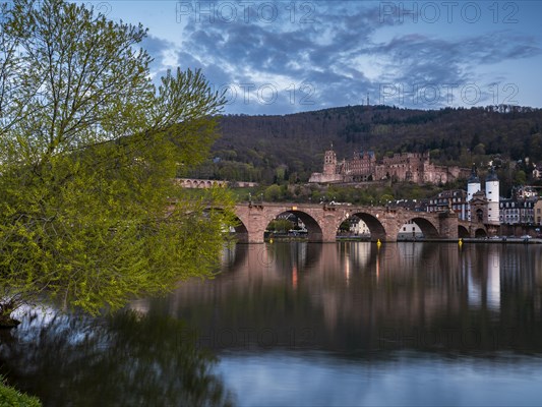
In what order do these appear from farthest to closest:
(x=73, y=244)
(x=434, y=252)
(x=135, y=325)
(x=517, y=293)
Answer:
(x=434, y=252) > (x=517, y=293) > (x=135, y=325) > (x=73, y=244)

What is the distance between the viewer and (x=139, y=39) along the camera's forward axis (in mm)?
12969

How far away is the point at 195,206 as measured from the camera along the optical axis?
490 inches

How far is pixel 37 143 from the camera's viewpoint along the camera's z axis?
11506 mm

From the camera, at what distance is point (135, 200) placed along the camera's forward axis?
1205 cm

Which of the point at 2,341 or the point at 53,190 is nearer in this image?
the point at 53,190

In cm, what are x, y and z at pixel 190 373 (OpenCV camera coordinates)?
(-168, 356, 1208)

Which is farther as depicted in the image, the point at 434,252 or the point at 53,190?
the point at 434,252

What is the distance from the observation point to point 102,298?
11.0 metres

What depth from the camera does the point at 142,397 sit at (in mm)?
10707

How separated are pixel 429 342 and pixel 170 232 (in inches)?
300

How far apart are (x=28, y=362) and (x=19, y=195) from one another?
4.43m

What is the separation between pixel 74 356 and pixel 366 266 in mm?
30742

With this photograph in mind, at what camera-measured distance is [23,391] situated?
35.1 feet

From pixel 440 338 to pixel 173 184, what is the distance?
27.1 ft

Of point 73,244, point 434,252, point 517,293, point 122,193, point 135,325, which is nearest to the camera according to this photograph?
point 73,244

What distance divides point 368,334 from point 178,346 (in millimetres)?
5270

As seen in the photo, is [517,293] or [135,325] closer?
[135,325]

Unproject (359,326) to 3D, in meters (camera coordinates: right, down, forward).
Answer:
(2.66, 3.68, 17.29)

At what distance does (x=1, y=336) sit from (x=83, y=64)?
7360mm

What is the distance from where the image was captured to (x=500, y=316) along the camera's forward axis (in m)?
19.3

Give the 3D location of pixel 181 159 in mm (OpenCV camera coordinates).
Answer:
(-2090, -1033, 13486)

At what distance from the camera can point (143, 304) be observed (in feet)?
67.5
